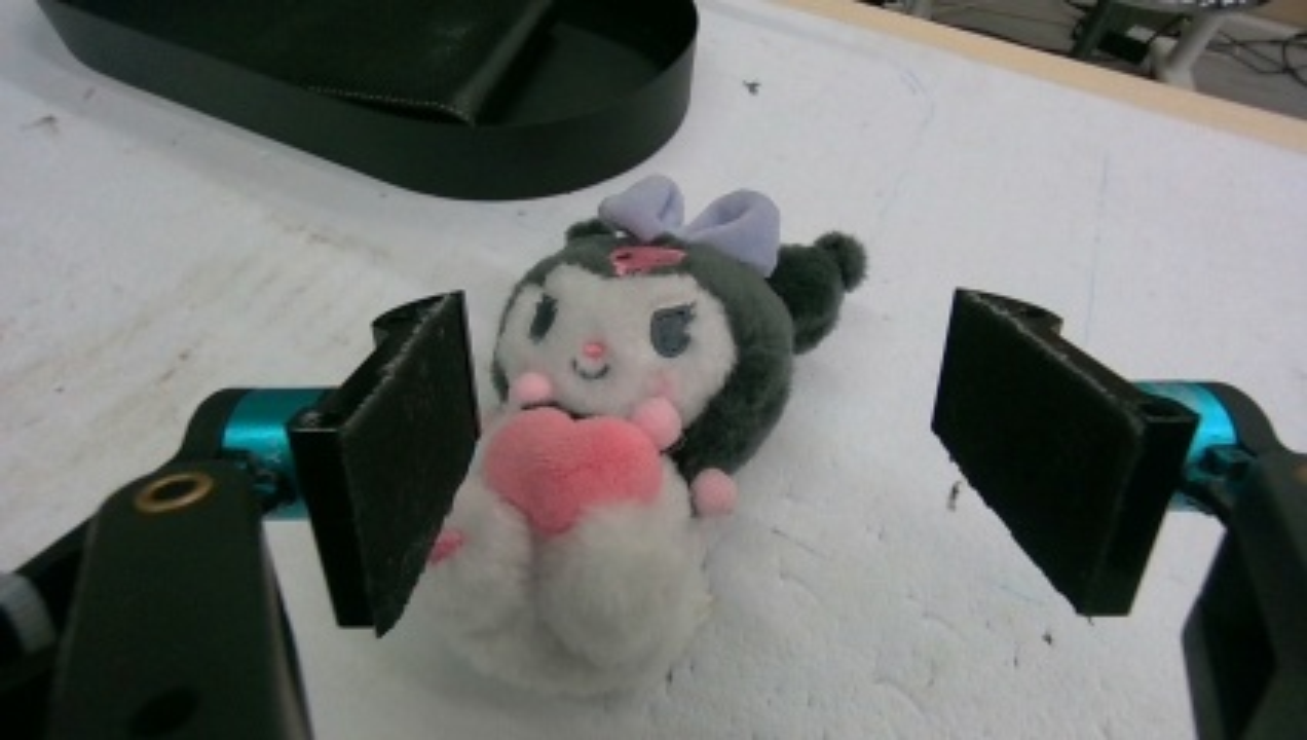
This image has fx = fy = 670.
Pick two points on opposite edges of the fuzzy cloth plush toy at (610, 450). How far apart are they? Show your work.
Real size ≈ 11.6 cm
Opposite edges: (506, 677), (729, 196)
Apparent size = √((729 - 506)² + (677 - 196)²) = 530 px
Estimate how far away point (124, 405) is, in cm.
17.6
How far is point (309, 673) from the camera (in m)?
0.14
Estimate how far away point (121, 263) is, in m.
0.21
